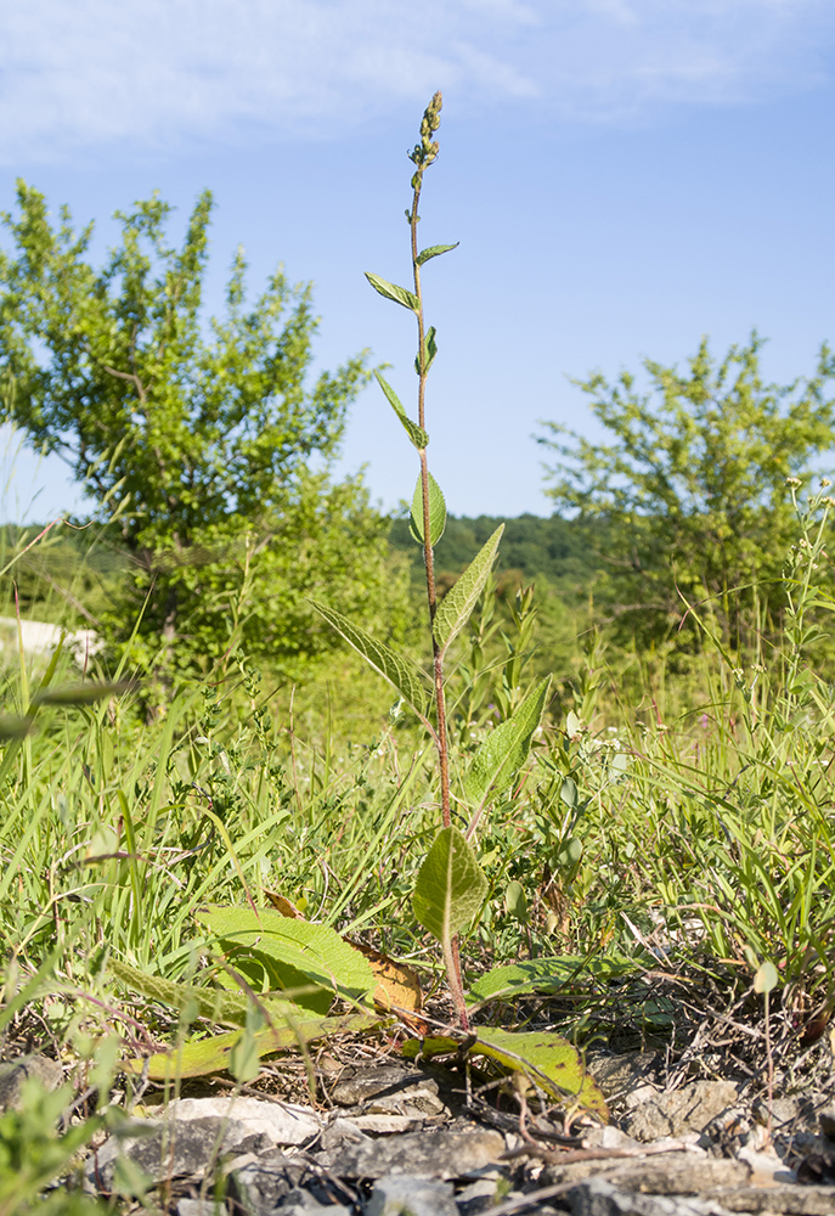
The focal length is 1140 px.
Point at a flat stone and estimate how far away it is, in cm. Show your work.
Pixel: (654, 1172)
Opposite edges: (540, 1175), (746, 1172)
Apparent span = sqrt((746 - 540)^2 + (1175 - 1172)^2) = 206 px
True span: about 9.4 cm
Distance = focal length * true span / apparent span = 1140 * 9.4 / 206 = 52.0 cm
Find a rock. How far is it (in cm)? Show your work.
Pixel: (199, 1137)
Opposite edges: (85, 1164), (314, 1115)
Apparent span = sqrt((314 - 85)^2 + (1164 - 1115)^2) = 234 px
True span: about 11.9 cm
Distance = focal length * true span / apparent span = 1140 * 11.9 / 234 = 58.0 cm
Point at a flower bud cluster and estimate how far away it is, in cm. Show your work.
Pixel: (427, 140)
Opposite edges: (413, 189), (439, 91)
Apparent span = sqrt((439 - 413)^2 + (189 - 91)^2) = 101 px
True span: about 5.4 cm
Distance = focal length * true span / apparent span = 1140 * 5.4 / 101 = 61.0 cm
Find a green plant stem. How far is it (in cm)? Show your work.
Pixel: (428, 559)
Opposite edges: (422, 164), (464, 1028)
Apparent span = sqrt((464 - 422)^2 + (1028 - 164)^2) = 865 px
True span: about 48.3 cm
Distance = focal length * true span / apparent span = 1140 * 48.3 / 865 = 63.7 cm
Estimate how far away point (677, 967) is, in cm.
67.6
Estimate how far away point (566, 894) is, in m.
0.798
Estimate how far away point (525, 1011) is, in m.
0.733
